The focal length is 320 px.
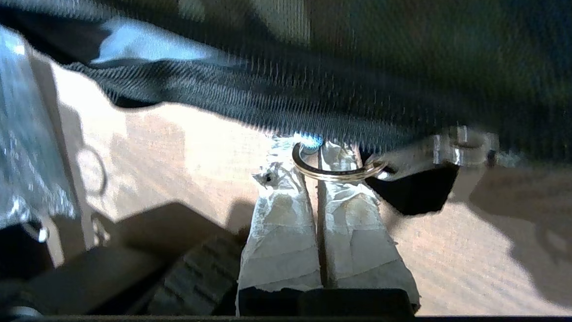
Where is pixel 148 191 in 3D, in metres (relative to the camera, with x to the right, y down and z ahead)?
(-0.187, 0.042, 0.427)

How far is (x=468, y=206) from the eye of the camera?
23.2 cm

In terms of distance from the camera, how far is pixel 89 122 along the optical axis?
43.0 centimetres

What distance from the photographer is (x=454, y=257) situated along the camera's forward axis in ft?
0.829

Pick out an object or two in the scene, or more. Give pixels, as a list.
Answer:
- zip puller [456,149]
- metal ring [336,168]

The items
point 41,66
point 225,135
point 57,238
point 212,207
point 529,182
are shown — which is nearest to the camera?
point 529,182

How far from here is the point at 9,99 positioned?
0.448 m

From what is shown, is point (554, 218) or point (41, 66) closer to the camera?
point (554, 218)

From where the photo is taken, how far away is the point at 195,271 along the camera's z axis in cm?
28.5

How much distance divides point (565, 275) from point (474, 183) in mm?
88

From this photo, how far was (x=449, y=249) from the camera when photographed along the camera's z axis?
0.825ft

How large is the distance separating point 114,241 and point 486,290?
21.29 inches

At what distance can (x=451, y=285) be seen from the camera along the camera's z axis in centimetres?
26.3

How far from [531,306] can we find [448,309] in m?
0.058

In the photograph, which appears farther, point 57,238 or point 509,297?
point 57,238

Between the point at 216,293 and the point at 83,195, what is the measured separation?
1.290 feet

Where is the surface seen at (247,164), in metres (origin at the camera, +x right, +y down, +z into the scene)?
(-0.039, 0.004, 0.318)

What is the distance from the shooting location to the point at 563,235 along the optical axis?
21.1 centimetres
